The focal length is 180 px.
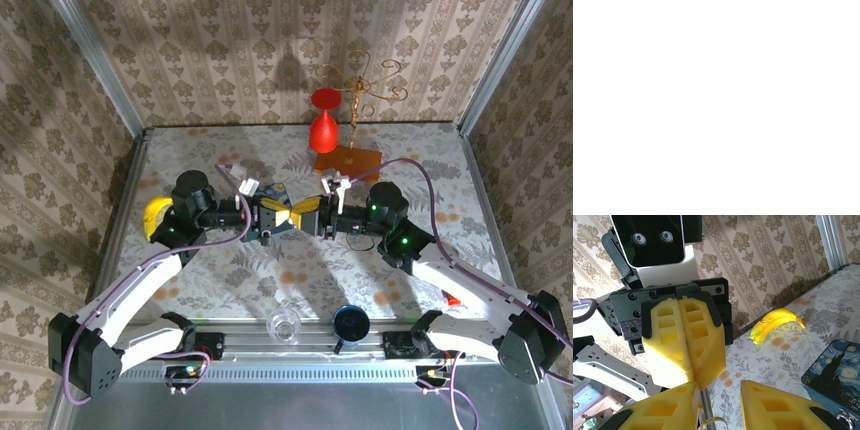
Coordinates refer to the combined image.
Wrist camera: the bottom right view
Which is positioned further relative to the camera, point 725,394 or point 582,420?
point 582,420

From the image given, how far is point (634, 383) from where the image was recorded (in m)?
0.383

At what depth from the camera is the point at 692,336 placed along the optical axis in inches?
4.13

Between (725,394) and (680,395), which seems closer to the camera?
(680,395)

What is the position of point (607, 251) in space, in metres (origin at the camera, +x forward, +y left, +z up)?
(0.207, 0.131, 0.085)

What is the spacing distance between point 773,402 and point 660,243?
0.397 feet

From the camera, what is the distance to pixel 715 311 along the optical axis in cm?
12.2

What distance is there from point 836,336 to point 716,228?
510mm

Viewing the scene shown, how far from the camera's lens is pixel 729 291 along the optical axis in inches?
27.85

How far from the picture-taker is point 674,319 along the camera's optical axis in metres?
0.115

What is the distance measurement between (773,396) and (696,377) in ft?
0.130

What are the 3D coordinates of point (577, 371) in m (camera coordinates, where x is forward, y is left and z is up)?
(0.359, 0.292, -0.101)

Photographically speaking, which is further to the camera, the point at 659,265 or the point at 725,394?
the point at 725,394

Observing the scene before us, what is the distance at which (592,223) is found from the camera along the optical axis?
53.4cm

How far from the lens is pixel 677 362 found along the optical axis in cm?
9.2

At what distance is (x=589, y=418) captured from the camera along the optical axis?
65.5 centimetres

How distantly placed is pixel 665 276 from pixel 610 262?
1.823ft
